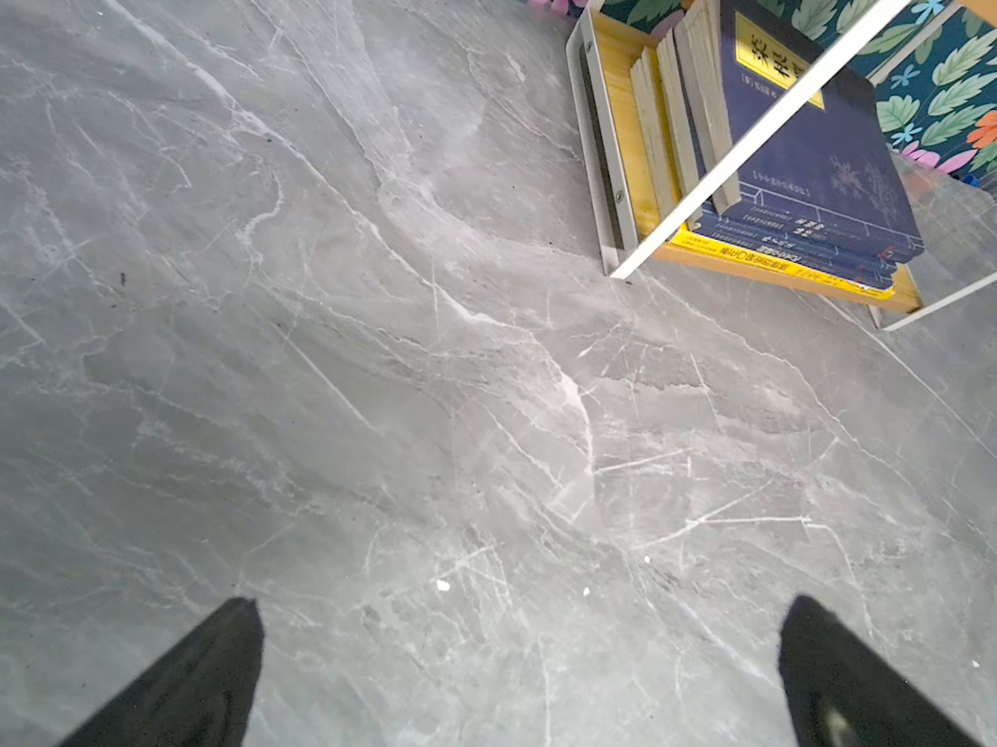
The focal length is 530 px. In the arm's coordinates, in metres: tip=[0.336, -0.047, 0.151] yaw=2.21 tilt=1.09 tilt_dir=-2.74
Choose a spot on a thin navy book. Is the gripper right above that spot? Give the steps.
Thin navy book: pixel (821, 183)
Going straight down, the gripper lands at: (366, 664)
Gap right in the picture ~ 0.223 m
Gap up in the picture ~ 0.237 m
Picture right, in the arm's axes = (cos(yaw), sin(yaw)) = (cos(2.21), sin(2.21)) = (-0.597, 0.803)
Picture up, in the arm's axes = (-sin(yaw), cos(yaw)) = (-0.803, -0.597)
Move = gap right * picture right + gap up * picture up = 0.223 * (-0.597, 0.803) + 0.237 * (-0.803, -0.597) = (-0.323, 0.038) m
Target = tip + move = (0.336, -0.047) + (-0.323, 0.038) = (0.013, -0.009) m
Length of the move = sqrt((-0.323)**2 + 0.038**2) = 0.325 m
Lined up (within 0.02 m)? 0.325 >= 0.02, so no
